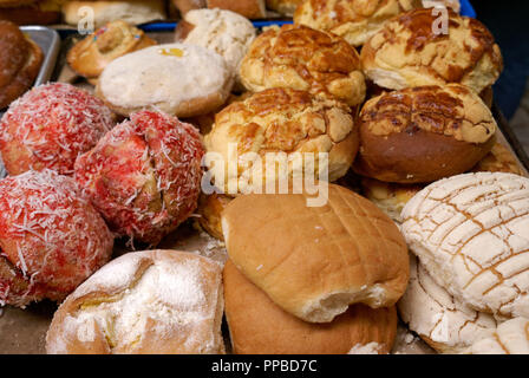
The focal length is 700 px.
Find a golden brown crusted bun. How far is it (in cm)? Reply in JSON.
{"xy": [317, 251], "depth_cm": 42.0}
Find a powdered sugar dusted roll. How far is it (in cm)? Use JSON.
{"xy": [143, 307], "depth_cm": 43.1}
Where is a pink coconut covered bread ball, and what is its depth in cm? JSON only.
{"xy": [144, 175], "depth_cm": 49.0}
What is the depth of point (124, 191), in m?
0.492
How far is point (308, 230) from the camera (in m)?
0.429
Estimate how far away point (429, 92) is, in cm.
52.9
